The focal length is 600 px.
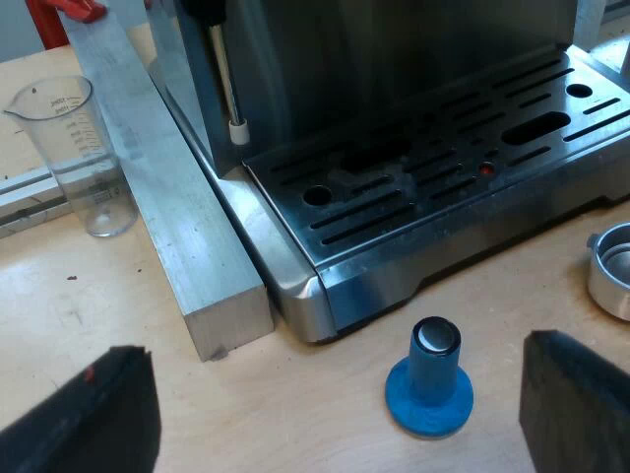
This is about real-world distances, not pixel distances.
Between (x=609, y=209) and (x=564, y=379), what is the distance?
38.9 centimetres

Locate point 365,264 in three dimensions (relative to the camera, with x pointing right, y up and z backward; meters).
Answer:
(0.026, -0.008, -0.360)

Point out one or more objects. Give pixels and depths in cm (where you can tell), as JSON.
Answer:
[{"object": "slotted drip tray", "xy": [443, 187], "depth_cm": 39.4}, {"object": "clear measuring glass", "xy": [74, 148]}, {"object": "table", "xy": [79, 296], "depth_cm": 42.5}, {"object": "coffee machine", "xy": [393, 59], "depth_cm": 42.7}, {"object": "steam pipe", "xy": [225, 78], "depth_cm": 36.9}, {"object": "blue tamper", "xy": [429, 379], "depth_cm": 31.4}]

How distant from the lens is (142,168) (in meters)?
0.433

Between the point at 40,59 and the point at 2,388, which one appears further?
the point at 40,59

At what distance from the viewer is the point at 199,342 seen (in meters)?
0.369

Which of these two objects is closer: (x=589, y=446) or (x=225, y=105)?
(x=589, y=446)

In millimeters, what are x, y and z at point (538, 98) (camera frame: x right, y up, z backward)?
(162, 115, -450)

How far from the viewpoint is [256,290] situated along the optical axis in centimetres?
35.9

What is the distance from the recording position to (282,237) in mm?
376

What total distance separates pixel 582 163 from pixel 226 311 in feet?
0.833

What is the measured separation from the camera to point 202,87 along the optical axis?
14.87 inches

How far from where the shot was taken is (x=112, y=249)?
0.452 m

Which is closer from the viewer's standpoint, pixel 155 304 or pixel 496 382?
pixel 496 382

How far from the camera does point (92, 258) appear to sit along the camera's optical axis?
448 millimetres

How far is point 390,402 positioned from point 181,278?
0.474ft

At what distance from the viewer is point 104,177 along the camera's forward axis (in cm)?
42.7

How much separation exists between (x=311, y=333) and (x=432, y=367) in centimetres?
8.8
